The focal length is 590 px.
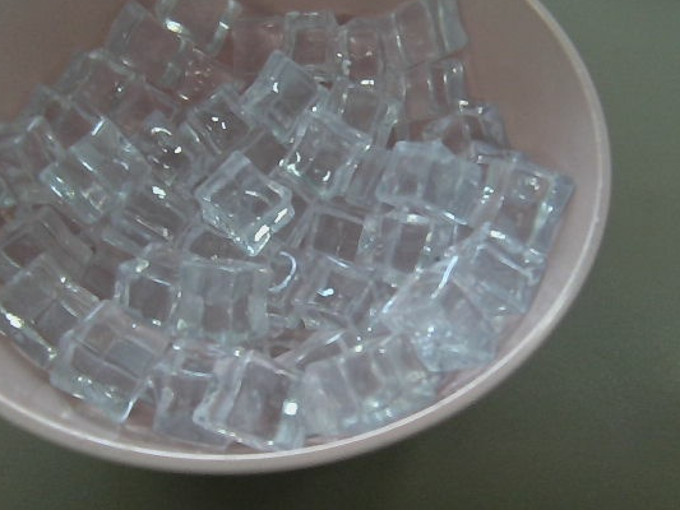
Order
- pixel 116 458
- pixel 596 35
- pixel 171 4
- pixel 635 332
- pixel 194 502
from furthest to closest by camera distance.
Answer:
pixel 596 35 → pixel 635 332 → pixel 171 4 → pixel 194 502 → pixel 116 458

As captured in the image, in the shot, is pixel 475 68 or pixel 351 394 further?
pixel 475 68

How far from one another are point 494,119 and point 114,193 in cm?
13.5

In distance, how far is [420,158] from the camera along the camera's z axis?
0.625ft

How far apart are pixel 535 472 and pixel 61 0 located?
0.24m

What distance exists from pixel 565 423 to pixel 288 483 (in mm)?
108

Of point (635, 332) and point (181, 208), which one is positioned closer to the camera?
point (181, 208)

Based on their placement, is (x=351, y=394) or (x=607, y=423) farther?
(x=607, y=423)

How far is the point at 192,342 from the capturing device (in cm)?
18.0

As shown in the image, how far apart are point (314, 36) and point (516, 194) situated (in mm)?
105

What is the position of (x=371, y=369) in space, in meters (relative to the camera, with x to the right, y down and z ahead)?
(0.008, 0.030, 0.157)

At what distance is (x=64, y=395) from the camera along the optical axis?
166mm

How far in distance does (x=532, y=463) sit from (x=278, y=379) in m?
0.12

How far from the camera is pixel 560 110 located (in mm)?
187

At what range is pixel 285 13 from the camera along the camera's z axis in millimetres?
236

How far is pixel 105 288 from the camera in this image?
0.19m

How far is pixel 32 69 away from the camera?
8.06 inches

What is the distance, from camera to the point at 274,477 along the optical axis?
21.1 cm

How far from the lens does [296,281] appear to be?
200 millimetres

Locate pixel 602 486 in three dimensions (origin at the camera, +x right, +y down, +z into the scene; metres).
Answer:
(0.097, 0.086, 0.218)

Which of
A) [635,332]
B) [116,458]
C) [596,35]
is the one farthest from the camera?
[596,35]

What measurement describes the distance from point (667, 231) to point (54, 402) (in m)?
0.26

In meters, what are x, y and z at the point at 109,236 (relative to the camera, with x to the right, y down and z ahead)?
(-0.078, -0.006, 0.199)
